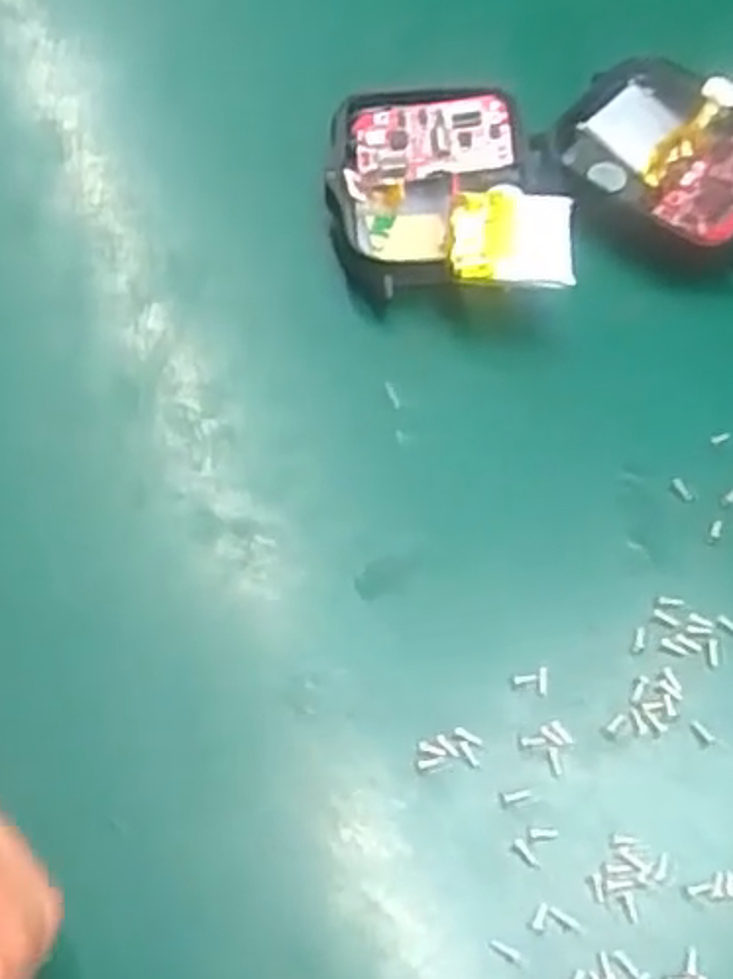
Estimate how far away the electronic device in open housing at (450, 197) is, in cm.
21.1
